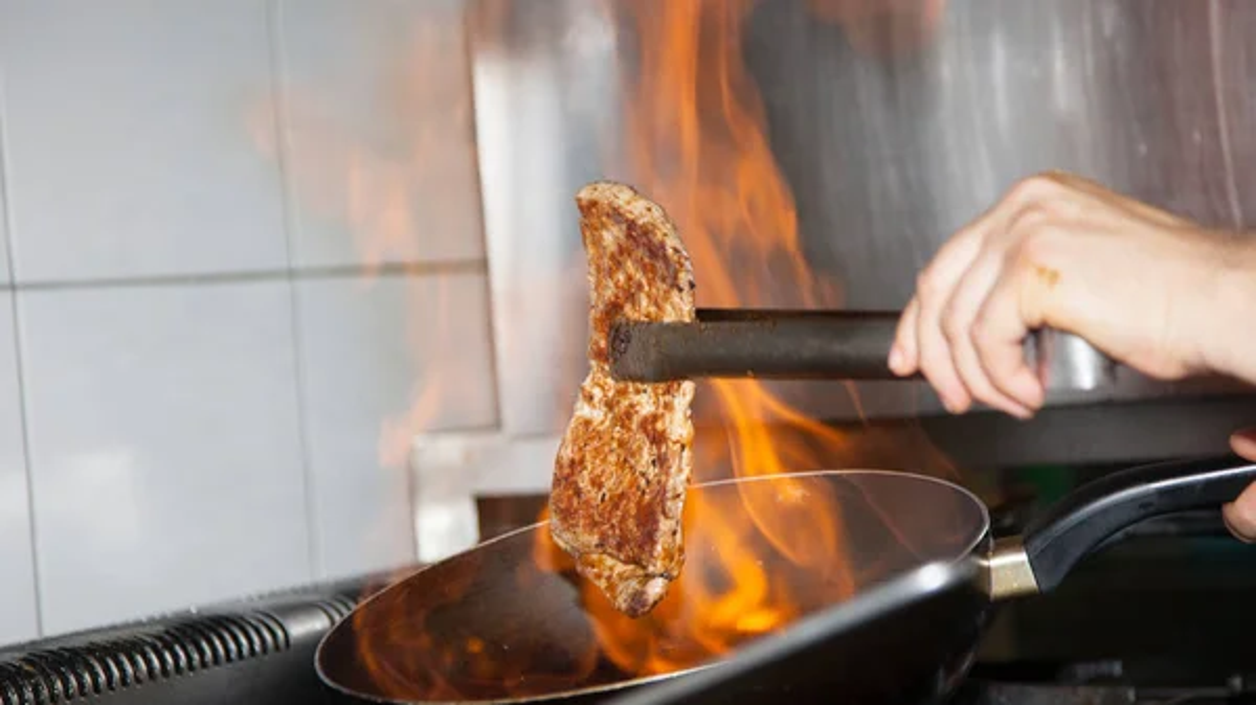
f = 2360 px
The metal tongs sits 99.9 centimetres from the camera.
